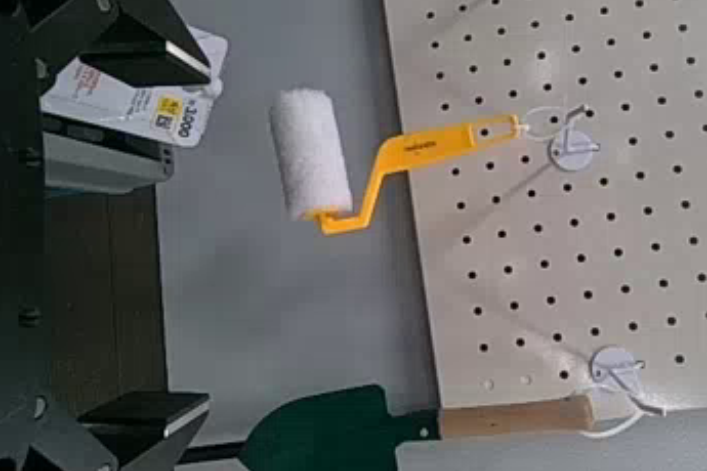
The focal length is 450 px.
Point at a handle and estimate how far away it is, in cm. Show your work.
Pixel: (556, 414)
Edges: (441, 428), (590, 412)
Apparent size = sqrt((590 - 441)**2 + (428 - 412)**2) = 150 px
Real size ~ 8.6 cm
Distance = focal length * real size / apparent size = 450 * 8.6 / 150 = 25.8 cm
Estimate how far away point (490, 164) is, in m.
0.370
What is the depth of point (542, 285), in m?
0.353
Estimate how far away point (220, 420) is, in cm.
40.7
